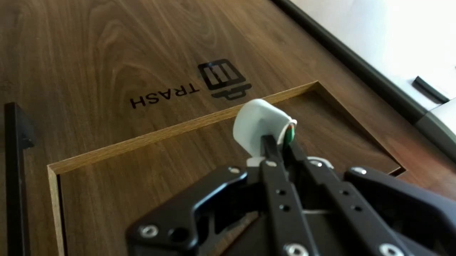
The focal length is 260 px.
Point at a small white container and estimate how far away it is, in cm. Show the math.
Position in the image: (258, 124)
Edge pixels: (247, 151), (278, 108)
Apparent size = √((278 − 247)² + (151 − 108)²) = 53 px
Actual size ≈ 3.5 cm
Distance = focal length × actual size / apparent size = 260 × 3.5 / 53 = 17.2 cm
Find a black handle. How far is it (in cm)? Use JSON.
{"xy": [16, 170], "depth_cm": 20.7}
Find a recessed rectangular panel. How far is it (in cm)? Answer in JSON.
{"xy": [135, 177], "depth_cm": 26.2}
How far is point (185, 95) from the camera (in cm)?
32.3
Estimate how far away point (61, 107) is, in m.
0.290
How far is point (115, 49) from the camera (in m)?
0.358
